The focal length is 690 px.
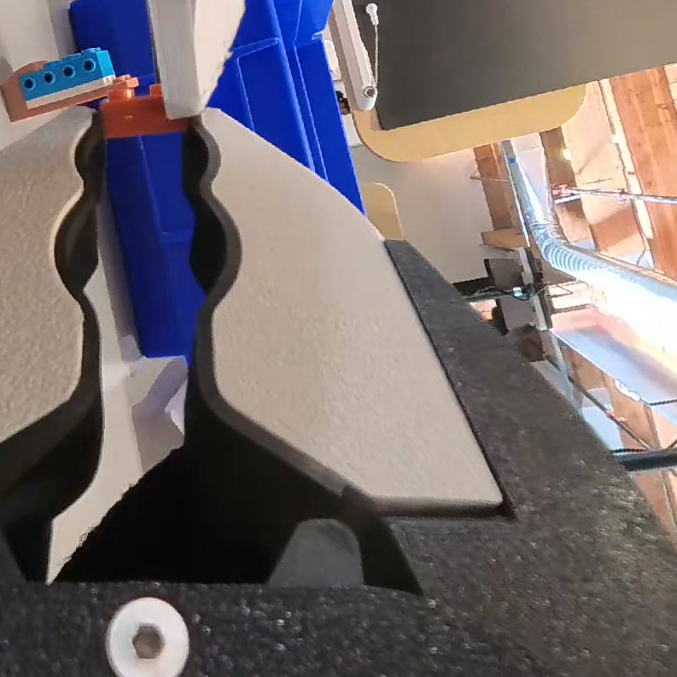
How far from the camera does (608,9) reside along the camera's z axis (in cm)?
75.2

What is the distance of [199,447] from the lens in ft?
0.27

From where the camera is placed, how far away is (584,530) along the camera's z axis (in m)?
0.08

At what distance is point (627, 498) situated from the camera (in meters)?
0.08

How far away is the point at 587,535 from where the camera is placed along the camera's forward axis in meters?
0.08

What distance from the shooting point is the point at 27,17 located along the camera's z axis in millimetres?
251

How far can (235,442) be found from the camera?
74mm

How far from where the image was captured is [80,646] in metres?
0.05

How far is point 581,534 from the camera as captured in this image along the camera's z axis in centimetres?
7.6
